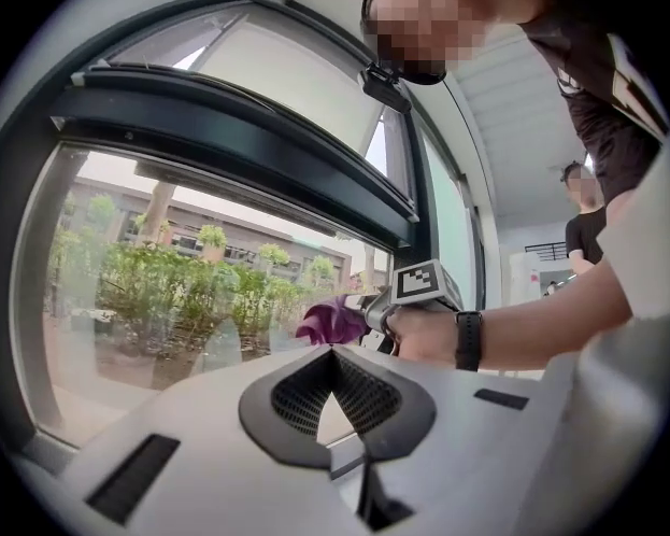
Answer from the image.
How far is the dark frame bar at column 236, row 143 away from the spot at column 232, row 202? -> 4.3 inches
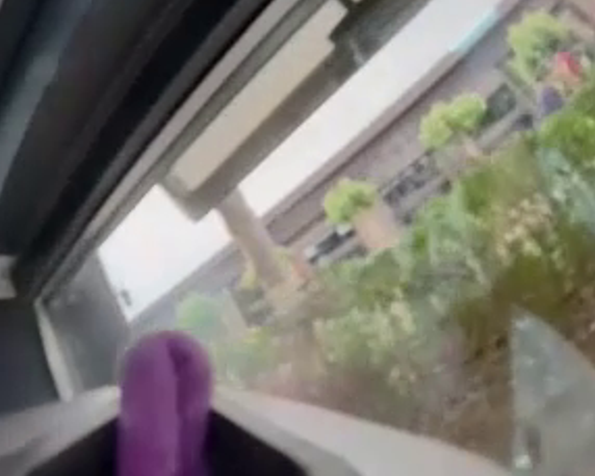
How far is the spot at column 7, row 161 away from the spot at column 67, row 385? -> 8.2 inches
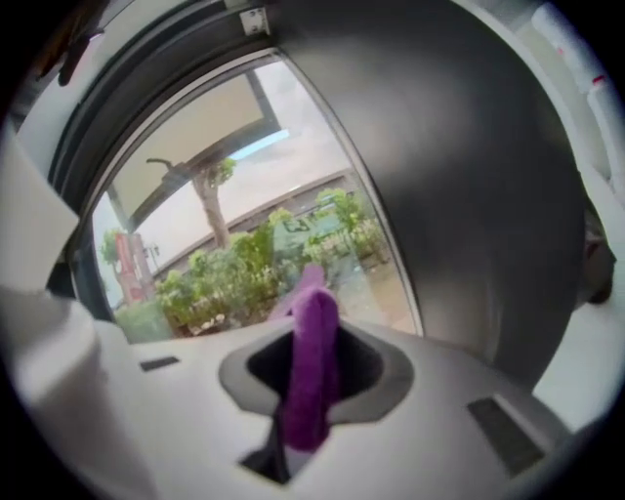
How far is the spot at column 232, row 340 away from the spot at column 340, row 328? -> 2.4 inches
